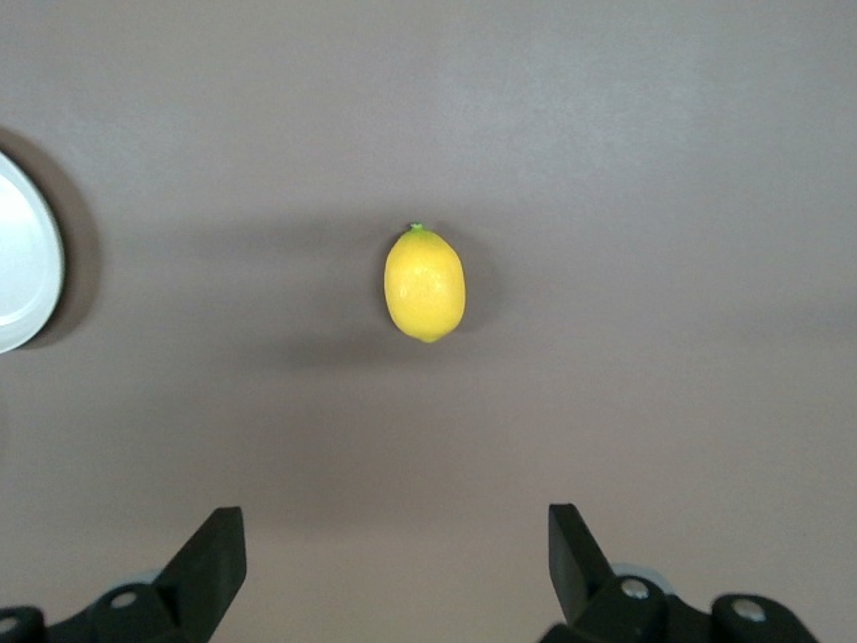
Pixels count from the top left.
Along its longest axis, the lemon near (423, 281) measures 9 cm.
From the image, the width of the lemon near (423, 281) is estimated at 6 cm.
The depth of the lemon near (423, 281) is 38 cm.
